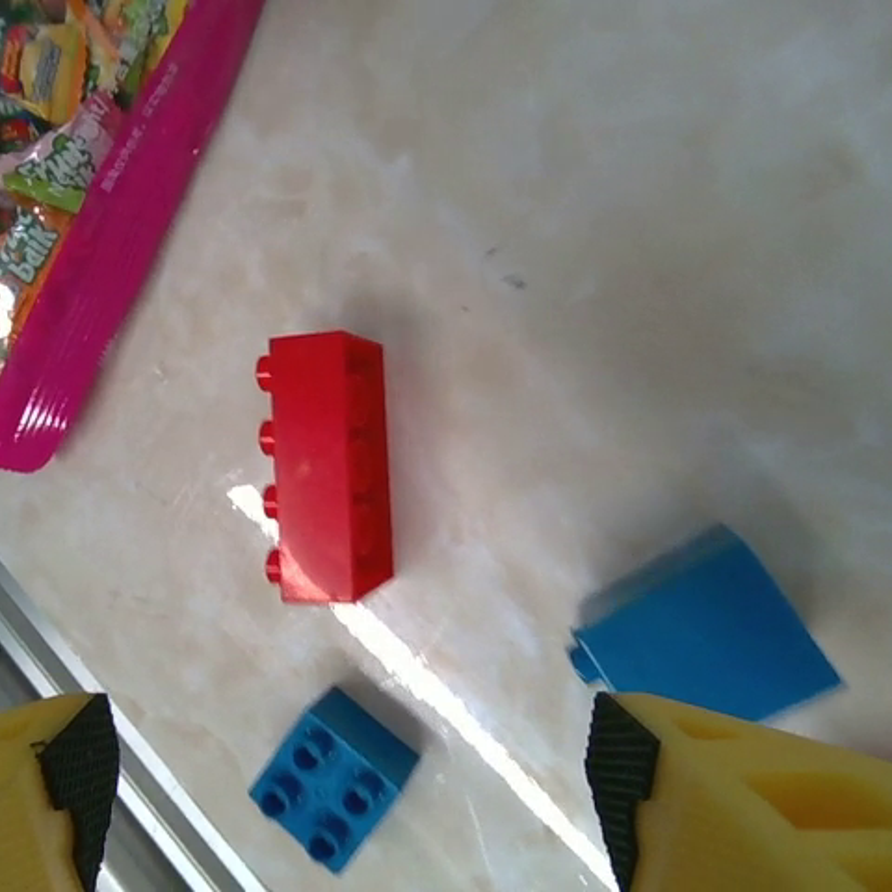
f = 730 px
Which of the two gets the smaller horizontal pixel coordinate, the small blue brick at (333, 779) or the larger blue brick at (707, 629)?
the small blue brick
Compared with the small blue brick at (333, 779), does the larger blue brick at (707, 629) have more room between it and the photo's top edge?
no
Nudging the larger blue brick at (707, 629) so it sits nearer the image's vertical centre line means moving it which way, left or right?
left
